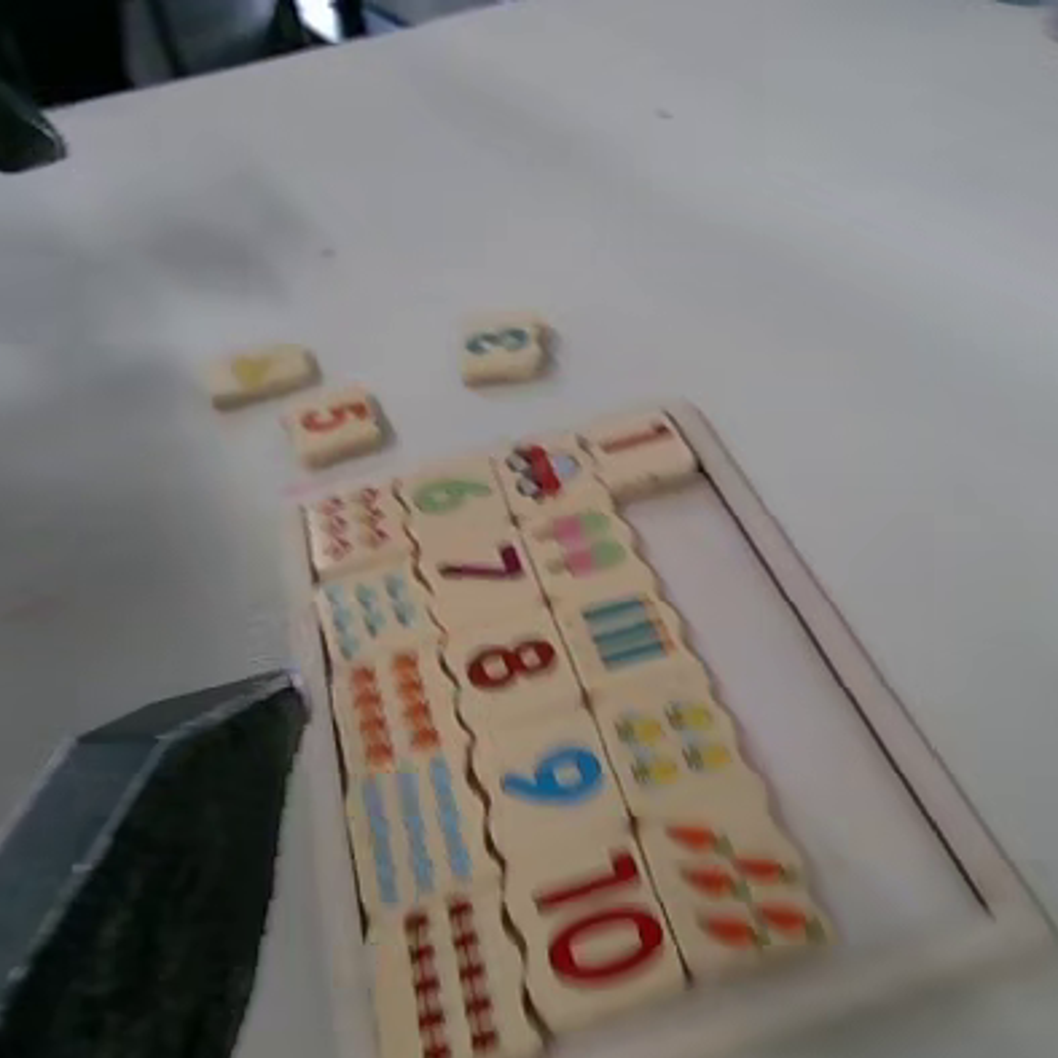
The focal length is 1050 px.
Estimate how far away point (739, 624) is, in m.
0.252
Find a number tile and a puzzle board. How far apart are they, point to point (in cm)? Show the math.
Number tile: pixel (457, 1027), depth ~ 18.3 cm
Puzzle board: pixel (640, 833), depth ~ 20.8 cm
Gap across the image ~ 4.5 cm
Depth gap = 20.8 - 18.3 = 2.5 cm
Straight-line distance = sqrt(gap across the image**2 + depth gap**2) = sqrt(4.5**2 + 2.5**2) = 5.1 cm
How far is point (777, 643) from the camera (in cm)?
24.6
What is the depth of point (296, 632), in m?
0.268
